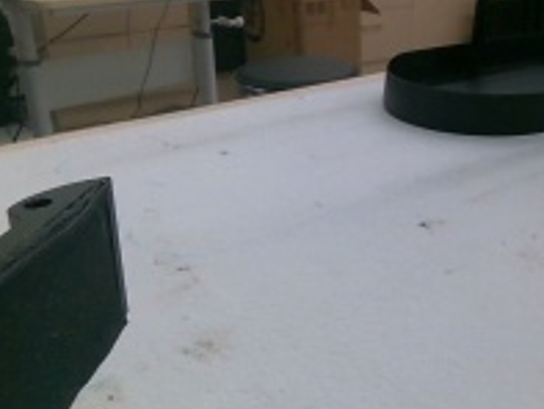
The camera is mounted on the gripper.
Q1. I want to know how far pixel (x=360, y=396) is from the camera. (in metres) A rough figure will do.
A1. 0.19 metres

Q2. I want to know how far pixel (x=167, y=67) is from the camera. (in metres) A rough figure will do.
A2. 2.13 metres

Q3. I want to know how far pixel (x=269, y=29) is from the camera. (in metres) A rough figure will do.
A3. 2.36 metres

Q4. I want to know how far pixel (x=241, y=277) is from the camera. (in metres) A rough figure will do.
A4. 0.26 metres

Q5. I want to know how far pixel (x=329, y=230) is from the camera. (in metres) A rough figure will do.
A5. 0.29 metres

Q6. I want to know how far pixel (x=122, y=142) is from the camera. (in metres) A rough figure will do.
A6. 0.42 metres

